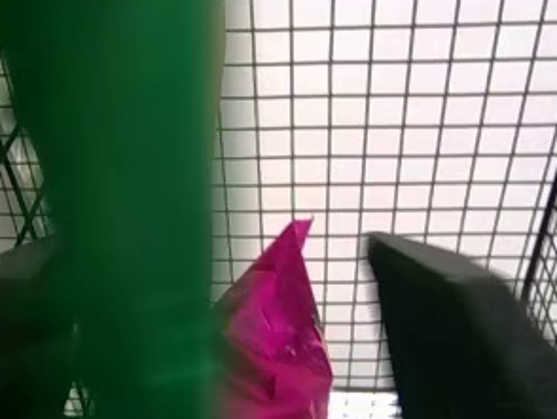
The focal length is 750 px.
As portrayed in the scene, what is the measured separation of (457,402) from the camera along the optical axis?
0.082m

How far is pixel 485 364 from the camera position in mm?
78

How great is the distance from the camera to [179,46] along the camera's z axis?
87mm

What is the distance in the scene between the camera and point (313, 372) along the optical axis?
10.39 inches
